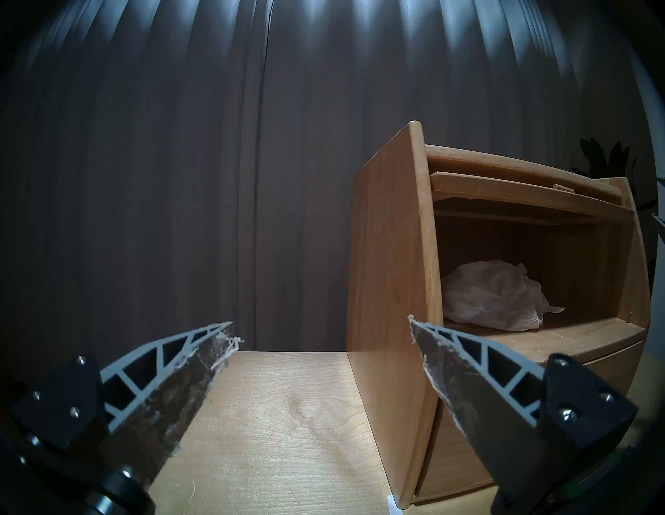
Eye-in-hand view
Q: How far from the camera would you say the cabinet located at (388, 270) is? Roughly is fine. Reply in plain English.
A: Depth: 29 cm.
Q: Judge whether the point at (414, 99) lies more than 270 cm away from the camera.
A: no
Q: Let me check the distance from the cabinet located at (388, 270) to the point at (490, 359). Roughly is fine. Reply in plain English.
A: Somewhere around 22 cm.
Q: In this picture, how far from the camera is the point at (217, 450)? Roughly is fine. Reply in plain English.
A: The depth is 28 cm.
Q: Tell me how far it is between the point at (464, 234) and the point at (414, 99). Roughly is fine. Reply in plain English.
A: I get 86 cm.
